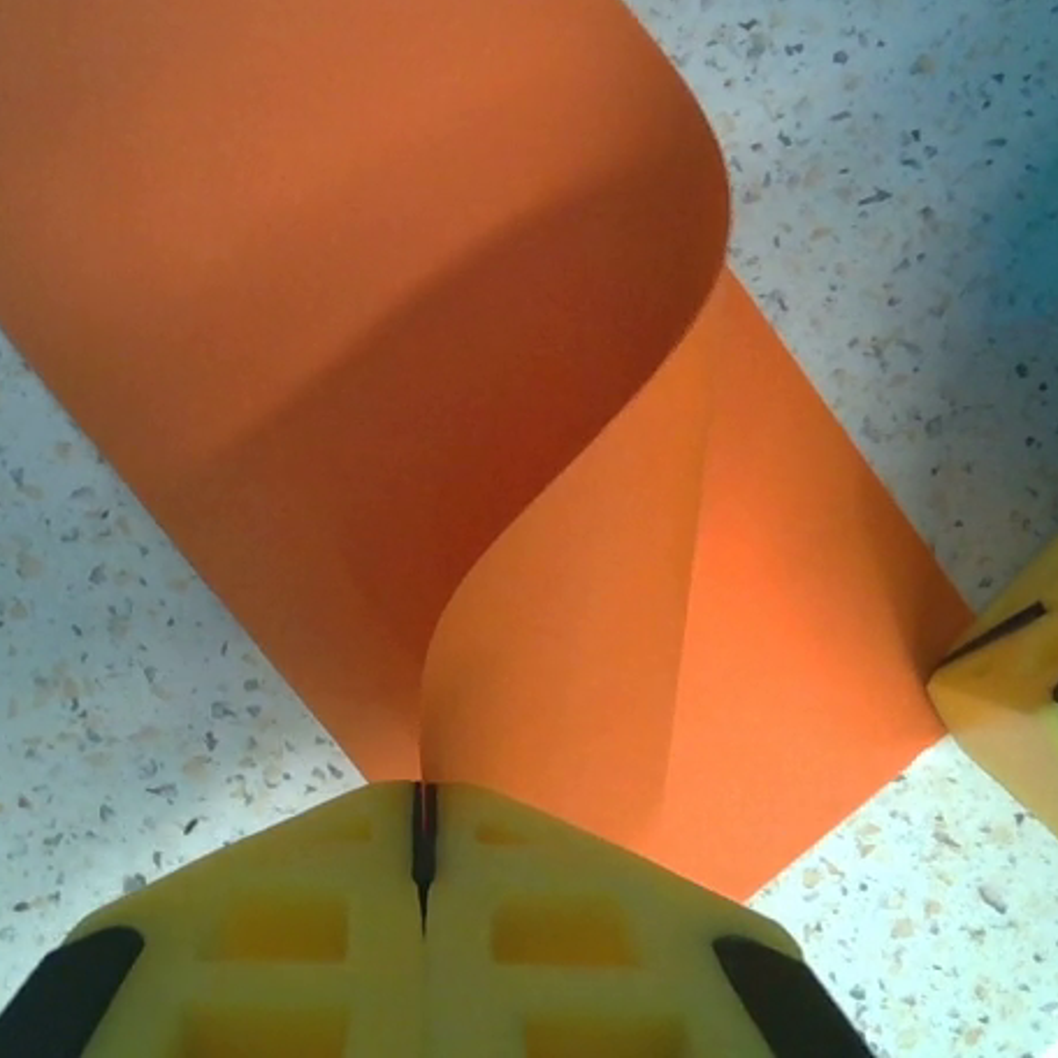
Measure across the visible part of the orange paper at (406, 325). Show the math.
Real size ≈ 10.5 cm
Endpoints: (163, 524), (689, 96)
Apparent size = √((689 - 163)² + (524 - 96)²) = 678 px
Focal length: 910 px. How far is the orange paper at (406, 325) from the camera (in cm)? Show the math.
Distance from the camera = focal length · real size / apparent size = 910 · 10.5 / 678 = 14.1 cm
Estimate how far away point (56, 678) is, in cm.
13.6
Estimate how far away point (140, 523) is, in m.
0.136
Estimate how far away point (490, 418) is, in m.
0.140
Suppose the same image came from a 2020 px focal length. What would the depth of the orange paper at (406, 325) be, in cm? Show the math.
Distance from the camera = focal length · real size / apparent size = 2020 · 10.5 / 678 = 31.3 cm
